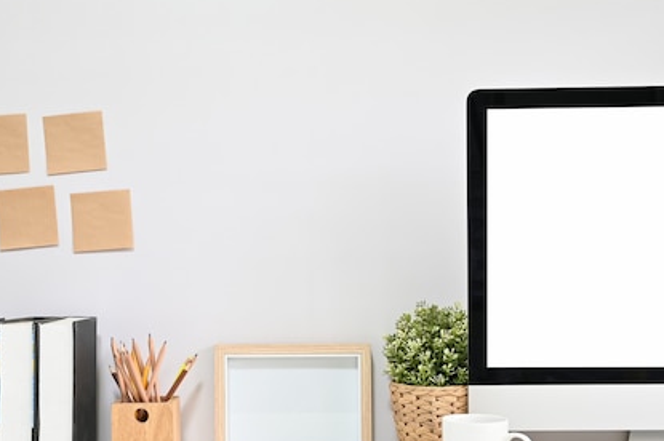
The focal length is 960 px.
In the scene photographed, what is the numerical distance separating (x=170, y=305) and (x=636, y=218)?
0.68 meters

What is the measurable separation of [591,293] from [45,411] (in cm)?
74

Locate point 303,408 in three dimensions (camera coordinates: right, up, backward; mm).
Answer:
(-43, -282, -1436)

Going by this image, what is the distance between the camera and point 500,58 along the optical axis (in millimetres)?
1484

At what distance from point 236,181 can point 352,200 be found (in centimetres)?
18

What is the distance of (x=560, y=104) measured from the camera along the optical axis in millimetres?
1267

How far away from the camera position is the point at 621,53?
1.48 metres

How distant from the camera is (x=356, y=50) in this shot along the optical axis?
1.48 m

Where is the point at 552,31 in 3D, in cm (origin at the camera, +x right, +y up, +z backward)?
(33, 29, -148)

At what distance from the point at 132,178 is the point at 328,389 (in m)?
0.44

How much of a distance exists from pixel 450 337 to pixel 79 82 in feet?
2.24

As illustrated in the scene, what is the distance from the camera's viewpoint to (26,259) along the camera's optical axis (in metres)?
1.47

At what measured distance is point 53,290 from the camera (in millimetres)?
1466

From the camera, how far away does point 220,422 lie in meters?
1.42

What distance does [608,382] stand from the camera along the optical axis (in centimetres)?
125

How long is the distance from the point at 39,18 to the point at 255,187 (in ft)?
1.40

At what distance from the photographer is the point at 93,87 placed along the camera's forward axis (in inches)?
58.3

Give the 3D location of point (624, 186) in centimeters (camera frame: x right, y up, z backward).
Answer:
(38, 4, -128)
